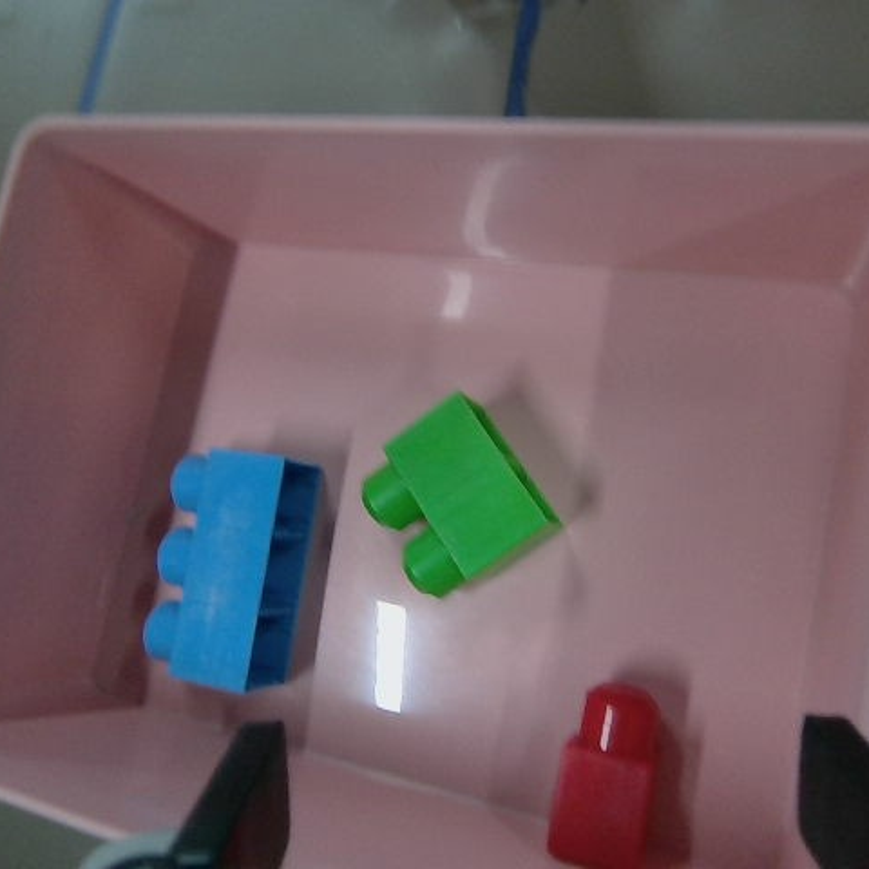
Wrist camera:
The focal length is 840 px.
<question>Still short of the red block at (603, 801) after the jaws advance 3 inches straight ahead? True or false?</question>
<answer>True.</answer>
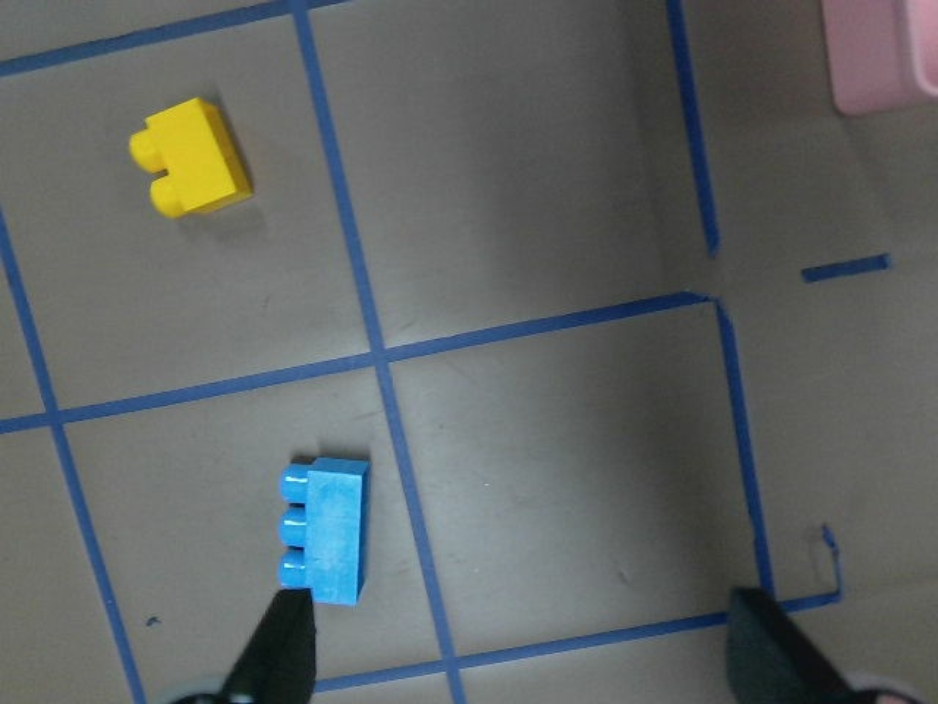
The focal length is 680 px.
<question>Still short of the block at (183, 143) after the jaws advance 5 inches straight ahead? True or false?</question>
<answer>True.</answer>
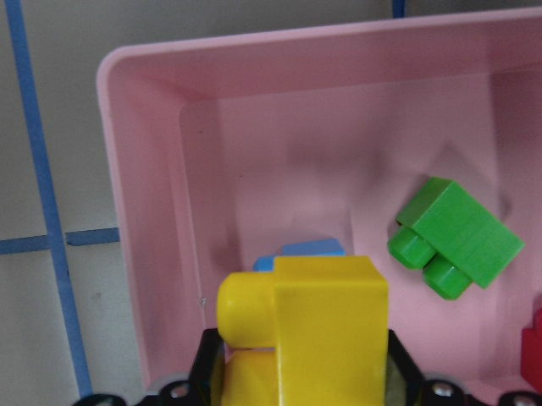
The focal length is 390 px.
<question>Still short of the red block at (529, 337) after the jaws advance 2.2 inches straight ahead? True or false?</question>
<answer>True.</answer>
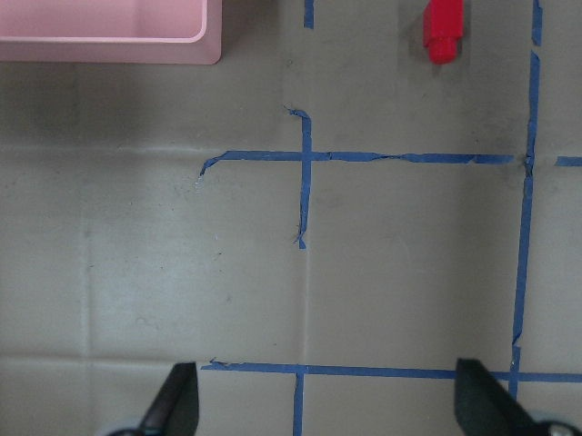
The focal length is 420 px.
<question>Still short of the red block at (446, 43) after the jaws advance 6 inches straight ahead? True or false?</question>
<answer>True.</answer>
